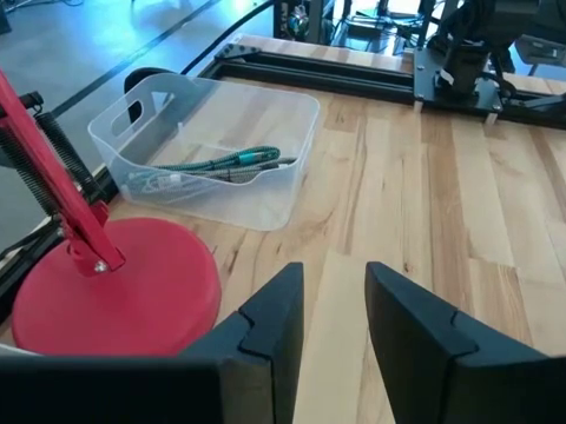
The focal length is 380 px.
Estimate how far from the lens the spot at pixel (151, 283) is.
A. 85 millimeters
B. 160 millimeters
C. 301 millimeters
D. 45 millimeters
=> C
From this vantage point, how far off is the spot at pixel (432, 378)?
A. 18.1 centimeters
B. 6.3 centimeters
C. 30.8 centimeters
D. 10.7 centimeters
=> B
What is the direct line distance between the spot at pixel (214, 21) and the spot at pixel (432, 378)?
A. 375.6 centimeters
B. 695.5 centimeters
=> A
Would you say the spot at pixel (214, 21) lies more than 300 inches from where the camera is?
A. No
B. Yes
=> A
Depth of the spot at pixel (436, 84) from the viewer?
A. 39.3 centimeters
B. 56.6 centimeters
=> B
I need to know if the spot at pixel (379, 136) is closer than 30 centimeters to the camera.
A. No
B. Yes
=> A
